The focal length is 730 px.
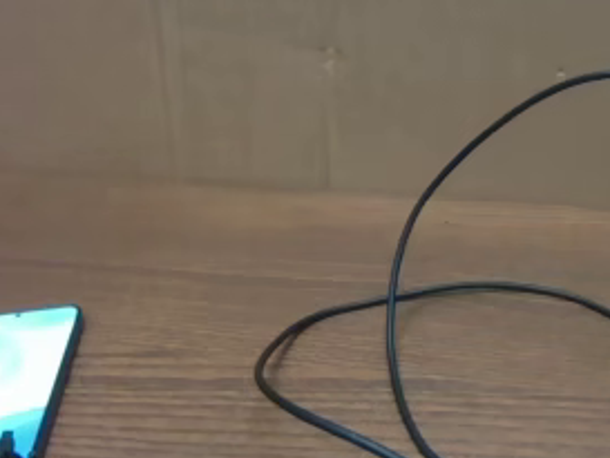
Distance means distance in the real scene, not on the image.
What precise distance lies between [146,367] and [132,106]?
31.9 cm

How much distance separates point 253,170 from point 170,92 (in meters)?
0.099

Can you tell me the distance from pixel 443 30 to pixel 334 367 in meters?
0.301

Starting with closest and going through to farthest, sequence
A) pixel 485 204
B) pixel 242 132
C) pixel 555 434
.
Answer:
pixel 555 434
pixel 485 204
pixel 242 132

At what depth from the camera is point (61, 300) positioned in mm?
510

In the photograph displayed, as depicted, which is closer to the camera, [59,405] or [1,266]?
[59,405]

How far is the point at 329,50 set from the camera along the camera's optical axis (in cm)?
60.8

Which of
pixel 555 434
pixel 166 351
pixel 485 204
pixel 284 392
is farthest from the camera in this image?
pixel 485 204

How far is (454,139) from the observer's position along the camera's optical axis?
1.984 feet

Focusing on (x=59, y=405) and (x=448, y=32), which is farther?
(x=448, y=32)

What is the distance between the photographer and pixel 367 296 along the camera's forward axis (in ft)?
1.592

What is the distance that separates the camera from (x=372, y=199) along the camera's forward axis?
63.2 cm

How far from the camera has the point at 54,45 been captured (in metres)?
0.680

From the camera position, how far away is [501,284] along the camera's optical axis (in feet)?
1.570

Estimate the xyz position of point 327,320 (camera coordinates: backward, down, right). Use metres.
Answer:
(-0.461, 0.058, 0.016)

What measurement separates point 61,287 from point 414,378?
0.261 meters

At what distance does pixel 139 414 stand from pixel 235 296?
123 mm

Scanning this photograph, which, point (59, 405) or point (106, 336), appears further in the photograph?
point (106, 336)

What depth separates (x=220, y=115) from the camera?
0.660 m

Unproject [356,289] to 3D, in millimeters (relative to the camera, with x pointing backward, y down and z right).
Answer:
(-493, 41, 36)

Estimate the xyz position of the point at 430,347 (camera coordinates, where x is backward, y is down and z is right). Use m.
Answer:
(-0.427, 0.071, 0.075)

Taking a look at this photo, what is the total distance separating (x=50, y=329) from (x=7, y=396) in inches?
2.43

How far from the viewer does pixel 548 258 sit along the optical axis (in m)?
0.512
